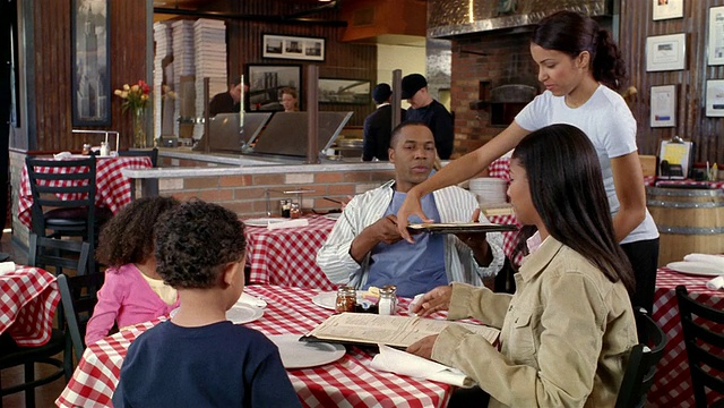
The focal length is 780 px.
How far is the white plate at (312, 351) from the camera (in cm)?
178.8
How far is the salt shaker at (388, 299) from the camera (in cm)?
215.4
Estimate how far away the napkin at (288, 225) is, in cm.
418.8
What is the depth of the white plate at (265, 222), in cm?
432.4
